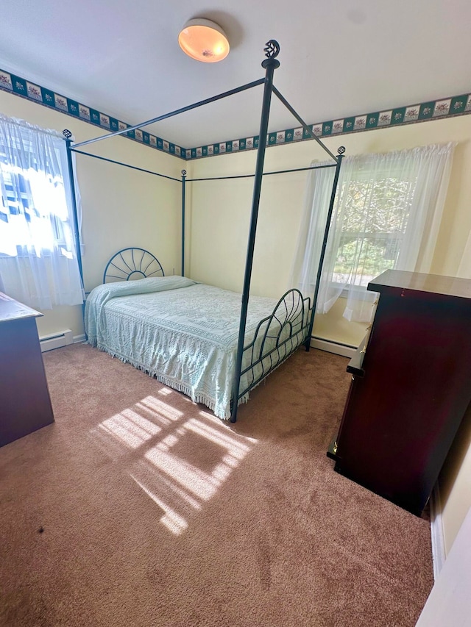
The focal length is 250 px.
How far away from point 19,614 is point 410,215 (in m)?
3.34

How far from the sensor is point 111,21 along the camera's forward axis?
1.53 metres

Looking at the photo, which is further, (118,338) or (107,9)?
(118,338)

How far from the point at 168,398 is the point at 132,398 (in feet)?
0.93

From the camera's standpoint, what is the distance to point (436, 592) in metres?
0.74

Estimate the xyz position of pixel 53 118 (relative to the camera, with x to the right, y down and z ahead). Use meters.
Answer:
(-1.70, -1.82, 2.31)

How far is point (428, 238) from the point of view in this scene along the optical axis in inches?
88.6

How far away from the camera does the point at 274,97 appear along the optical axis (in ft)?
7.32

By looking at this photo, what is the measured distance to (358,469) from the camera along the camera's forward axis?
136cm

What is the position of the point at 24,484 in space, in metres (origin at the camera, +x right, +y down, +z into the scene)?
(-1.07, 0.87, 1.26)

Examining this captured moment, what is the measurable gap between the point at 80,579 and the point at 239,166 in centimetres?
378

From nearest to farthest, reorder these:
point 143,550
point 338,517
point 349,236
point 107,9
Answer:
point 143,550 < point 338,517 < point 107,9 < point 349,236

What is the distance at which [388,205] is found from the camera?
2393 millimetres

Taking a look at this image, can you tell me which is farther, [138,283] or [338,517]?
[138,283]

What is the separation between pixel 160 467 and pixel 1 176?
8.42ft

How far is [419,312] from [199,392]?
1.45 metres

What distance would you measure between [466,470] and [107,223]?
3.53 m

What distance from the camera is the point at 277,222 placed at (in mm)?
3074

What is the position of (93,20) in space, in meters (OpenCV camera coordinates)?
(-0.88, -1.81, 1.53)

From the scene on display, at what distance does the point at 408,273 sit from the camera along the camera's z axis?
5.08 ft

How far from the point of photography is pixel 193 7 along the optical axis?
1423mm

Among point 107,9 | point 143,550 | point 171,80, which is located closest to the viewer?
point 143,550
